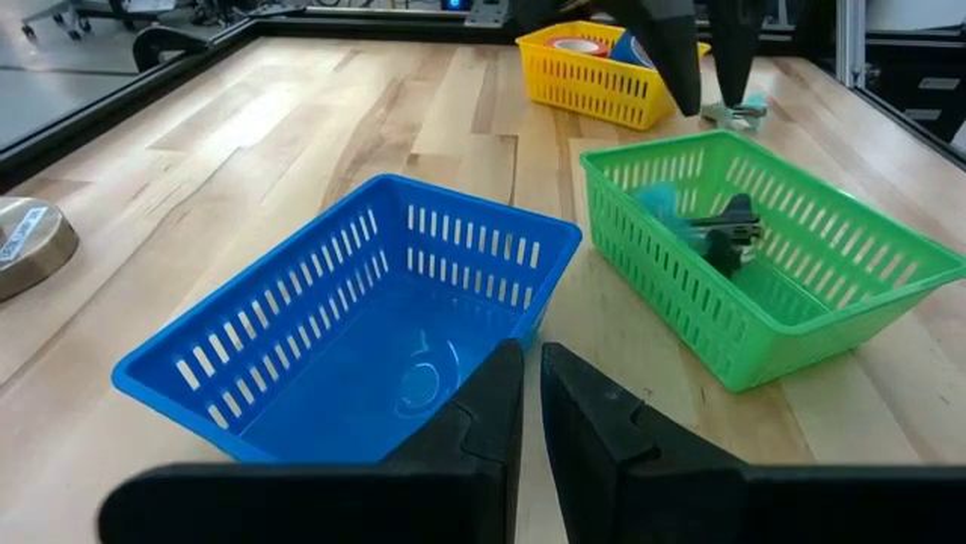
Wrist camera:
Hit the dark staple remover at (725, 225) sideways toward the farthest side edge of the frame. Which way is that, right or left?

Left.

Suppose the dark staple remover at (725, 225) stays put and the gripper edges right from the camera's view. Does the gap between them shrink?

Yes.

